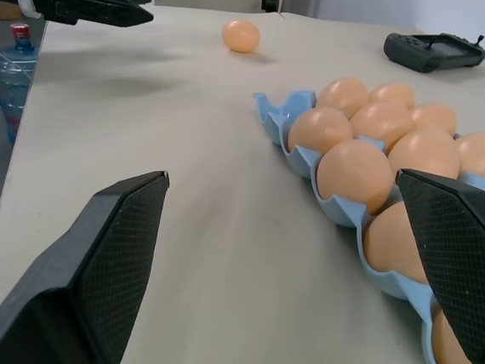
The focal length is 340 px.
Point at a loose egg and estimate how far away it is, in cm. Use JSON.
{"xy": [240, 34], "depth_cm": 43.5}
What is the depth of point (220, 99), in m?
0.33
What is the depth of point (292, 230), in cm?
19.8
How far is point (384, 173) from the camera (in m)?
0.18
